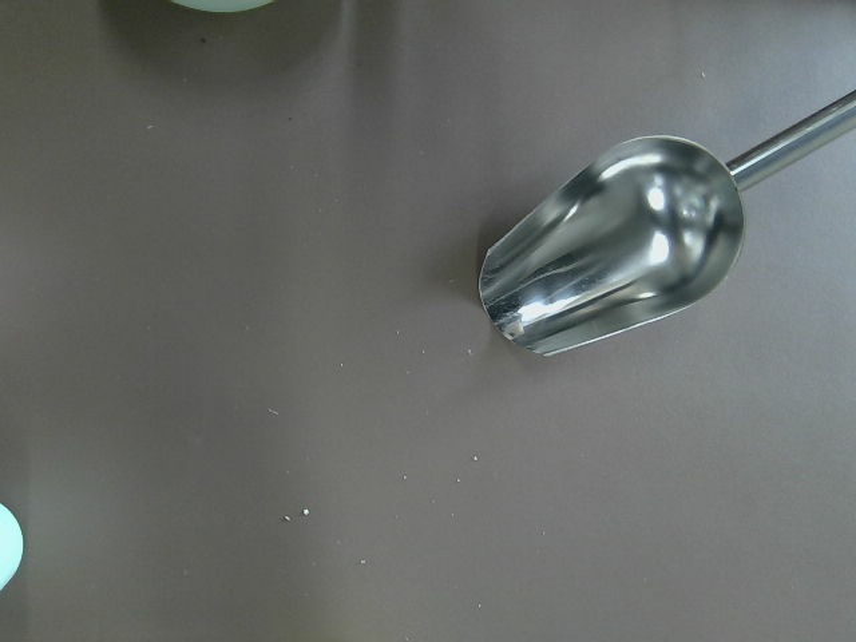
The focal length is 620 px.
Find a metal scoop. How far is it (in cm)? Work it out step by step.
Position in the image: (637, 237)
Edge pixels: (624, 142), (725, 272)
Span in pixels = sqrt((725 - 624)^2 + (272 - 142)^2) = 165 px
Physical span ≈ 9.2 cm
Distance = focal length * physical span / span in pixels = 620 * 9.2 / 165 = 34.6 cm
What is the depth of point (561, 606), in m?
0.375
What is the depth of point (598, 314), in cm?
35.3
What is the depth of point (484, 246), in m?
0.371
